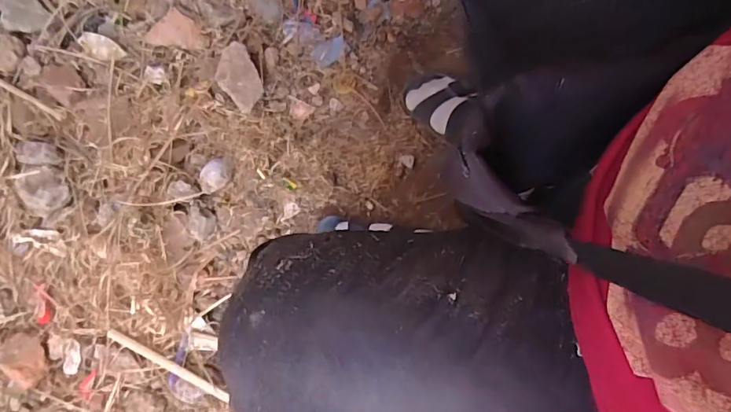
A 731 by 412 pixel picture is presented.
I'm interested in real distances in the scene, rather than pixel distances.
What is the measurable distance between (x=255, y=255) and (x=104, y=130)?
1.721 ft

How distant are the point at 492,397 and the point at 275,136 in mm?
559

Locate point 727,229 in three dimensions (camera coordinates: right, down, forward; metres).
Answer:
(0.192, 0.012, 0.252)

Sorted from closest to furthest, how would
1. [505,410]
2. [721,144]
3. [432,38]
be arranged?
[721,144]
[505,410]
[432,38]

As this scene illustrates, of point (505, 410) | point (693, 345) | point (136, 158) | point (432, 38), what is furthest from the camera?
point (432, 38)

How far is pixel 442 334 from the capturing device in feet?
1.16

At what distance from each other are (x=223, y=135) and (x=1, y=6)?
0.44 m

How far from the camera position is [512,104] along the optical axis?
13.79 inches

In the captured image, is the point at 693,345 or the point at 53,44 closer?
the point at 693,345

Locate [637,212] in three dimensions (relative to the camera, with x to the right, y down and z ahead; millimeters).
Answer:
(166, 4, 289)

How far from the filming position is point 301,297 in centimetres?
35.8

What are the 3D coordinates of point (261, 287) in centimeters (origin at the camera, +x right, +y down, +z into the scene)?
(-8.1, 6.3, 36.7)

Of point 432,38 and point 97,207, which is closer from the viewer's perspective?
point 97,207

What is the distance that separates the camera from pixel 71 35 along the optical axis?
31.66 inches

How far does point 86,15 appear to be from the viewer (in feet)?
2.67

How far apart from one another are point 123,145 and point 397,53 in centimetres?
47.6

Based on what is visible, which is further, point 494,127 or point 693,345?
point 494,127

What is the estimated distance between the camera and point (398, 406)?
34.3 cm

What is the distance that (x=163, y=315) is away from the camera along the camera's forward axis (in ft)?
2.35

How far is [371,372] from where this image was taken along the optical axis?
13.42 inches

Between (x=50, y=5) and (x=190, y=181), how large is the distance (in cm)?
40.6

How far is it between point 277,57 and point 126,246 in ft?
1.29

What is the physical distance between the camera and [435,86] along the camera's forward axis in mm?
796
